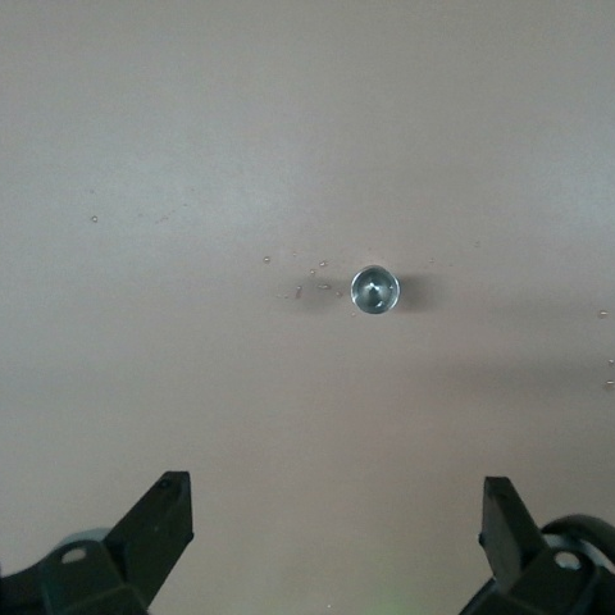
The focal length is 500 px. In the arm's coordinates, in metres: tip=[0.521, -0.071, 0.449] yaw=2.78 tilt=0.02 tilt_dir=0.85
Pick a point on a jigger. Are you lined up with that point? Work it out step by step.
Jigger: at (376, 290)
Spot straight below the gripper: (364, 323)
Gap right in the picture ≈ 0.015 m
Gap up in the picture ≈ 0.048 m
Picture right, in the arm's axes = (cos(yaw), sin(yaw)) = (cos(2.78), sin(2.78)) = (-0.935, 0.354)
Picture up, in the arm's axes = (-sin(yaw), cos(yaw)) = (-0.354, -0.935)
Move = gap right × picture right + gap up × picture up = 0.015 × (-0.935, 0.354) + 0.048 × (-0.354, -0.935) = (-0.031, -0.040) m
New position = tip + move = (0.521, -0.071) + (-0.031, -0.040) = (0.490, -0.111) m
Distance to move = √((-0.031)² + (-0.040)²) = 0.051 m
Lined up (within 0.02 m)? 0.051 ≥ 0.02, so no
